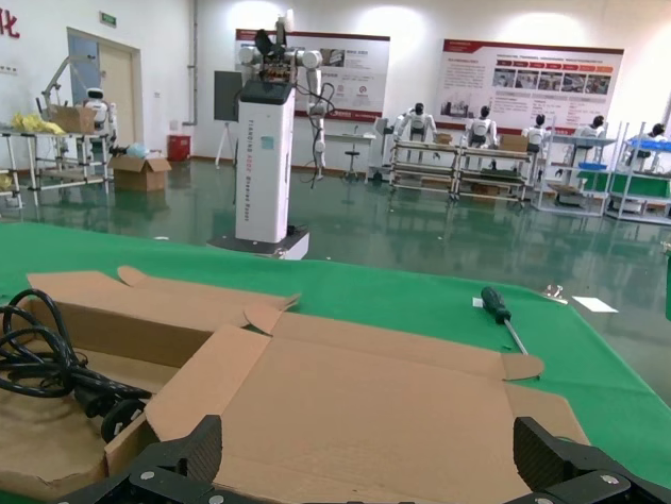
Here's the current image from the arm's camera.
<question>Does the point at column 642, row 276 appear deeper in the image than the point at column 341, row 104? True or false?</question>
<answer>false</answer>
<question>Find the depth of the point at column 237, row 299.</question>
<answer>0.63 metres</answer>
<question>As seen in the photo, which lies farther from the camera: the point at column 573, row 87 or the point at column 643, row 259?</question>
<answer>the point at column 573, row 87</answer>
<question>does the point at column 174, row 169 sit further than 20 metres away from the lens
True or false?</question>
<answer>false</answer>
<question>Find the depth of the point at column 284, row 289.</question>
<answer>0.69 metres</answer>
